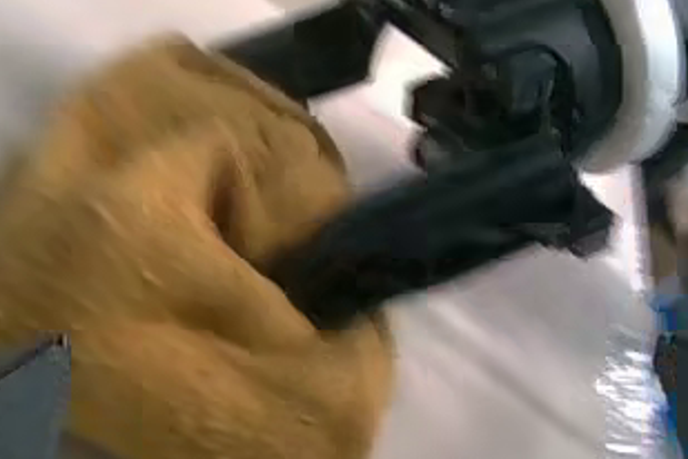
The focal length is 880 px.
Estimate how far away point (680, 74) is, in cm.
20.3
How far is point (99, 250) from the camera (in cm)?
14.5
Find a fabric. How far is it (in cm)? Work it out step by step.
Location: (174, 172)
Edge pixels: (11, 174), (391, 371)
Size in pixels = √((391 − 11)² + (371 − 174)²) = 428 px
Actual size ≈ 8.1 cm
Depth = focal length × actual size / size in pixels = 880 × 8.1 / 428 = 16.7 cm
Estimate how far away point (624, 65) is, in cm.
20.1
